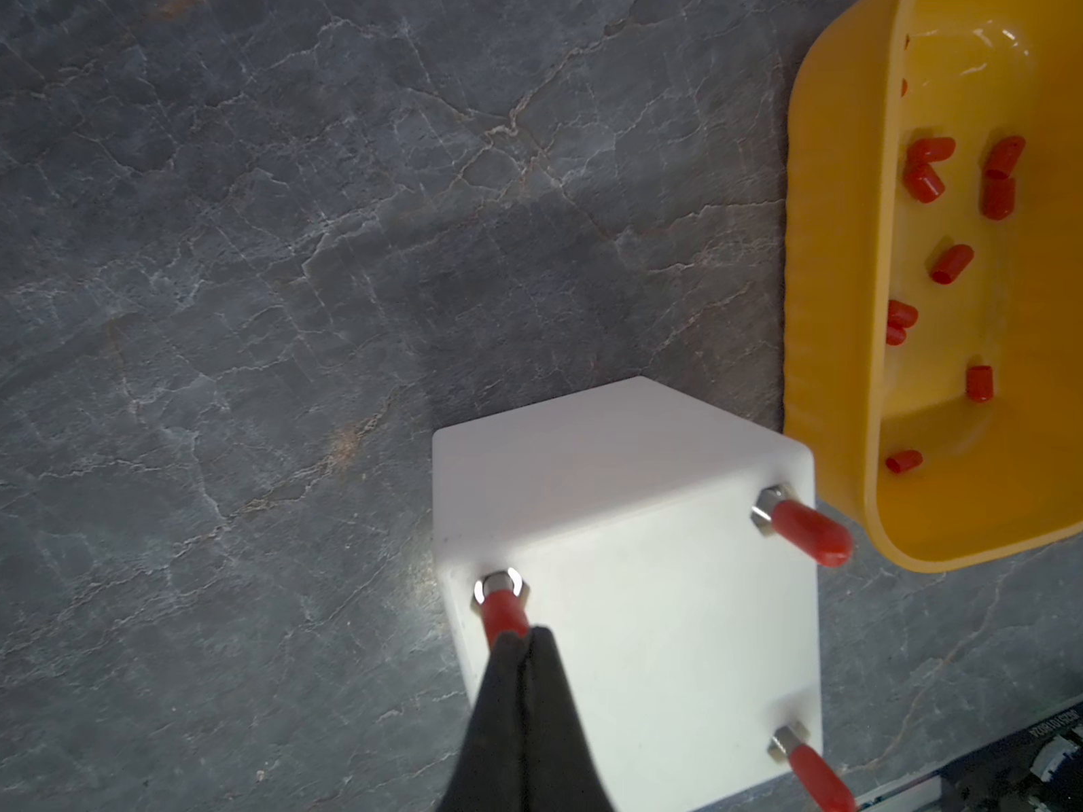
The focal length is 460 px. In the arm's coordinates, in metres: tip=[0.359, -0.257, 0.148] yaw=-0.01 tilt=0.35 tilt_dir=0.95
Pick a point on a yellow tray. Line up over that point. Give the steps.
Yellow tray: at (1044, 68)
Spot straight below the gripper: (501, 614)
Gap right in the image ≈ 0.287 m
Gap up in the image ≈ 0.174 m
Image right, in the arm's axes = (cos(yaw), sin(yaw)) = (cos(-0.01), sin(-0.01)) = (1.000, -0.010)
Image up, in the arm's axes = (-sin(yaw), cos(yaw)) = (0.010, 1.000)
Move = gap right * image right + gap up * image up = 0.287 * (1.000, -0.010) + 0.174 * (0.010, 1.000) = (0.289, 0.171) m
Goal = tip + move = (0.359, -0.257) + (0.289, 0.171) = (0.648, -0.086) m
Length of the move = sqrt(0.289^2 + 0.171^2) = 0.336 m
Lined up already (within 0.02 m)? 0.336 >= 0.02, so no
